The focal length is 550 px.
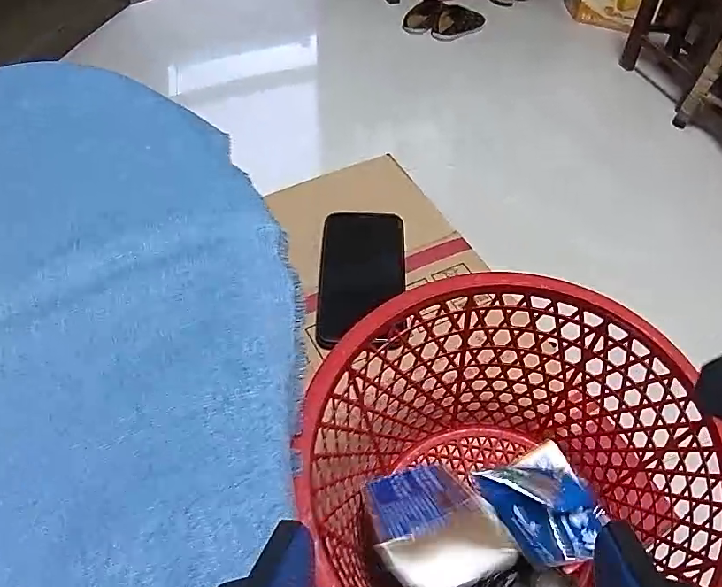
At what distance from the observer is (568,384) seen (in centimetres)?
33.8

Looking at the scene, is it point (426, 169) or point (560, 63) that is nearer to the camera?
point (426, 169)

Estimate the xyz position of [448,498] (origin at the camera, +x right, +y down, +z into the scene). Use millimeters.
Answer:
(49, 117, 292)

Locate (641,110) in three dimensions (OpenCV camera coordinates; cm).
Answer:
(84.4, -61.5, 148.1)

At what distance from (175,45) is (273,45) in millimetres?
375

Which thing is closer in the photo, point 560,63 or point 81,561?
point 81,561

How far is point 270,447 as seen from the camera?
0.195 m

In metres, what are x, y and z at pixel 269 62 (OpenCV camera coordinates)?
(-0.305, -0.731, 1.591)

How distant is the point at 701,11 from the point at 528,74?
734 mm

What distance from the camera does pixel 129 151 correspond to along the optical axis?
310mm

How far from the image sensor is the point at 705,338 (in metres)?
0.950

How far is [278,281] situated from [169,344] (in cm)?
6.1

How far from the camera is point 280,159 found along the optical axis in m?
1.287

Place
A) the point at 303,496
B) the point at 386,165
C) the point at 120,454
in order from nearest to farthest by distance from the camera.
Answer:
1. the point at 120,454
2. the point at 303,496
3. the point at 386,165

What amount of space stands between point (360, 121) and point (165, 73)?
0.734 meters

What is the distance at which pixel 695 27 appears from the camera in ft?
5.132

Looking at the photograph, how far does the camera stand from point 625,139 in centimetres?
136.6

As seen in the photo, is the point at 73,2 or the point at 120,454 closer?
the point at 120,454

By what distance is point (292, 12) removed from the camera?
72.22 inches

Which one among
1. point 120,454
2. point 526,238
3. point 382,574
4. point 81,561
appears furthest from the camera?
point 526,238

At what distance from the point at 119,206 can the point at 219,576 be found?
0.203 m

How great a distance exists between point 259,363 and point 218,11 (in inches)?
82.70

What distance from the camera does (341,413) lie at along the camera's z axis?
0.928ft
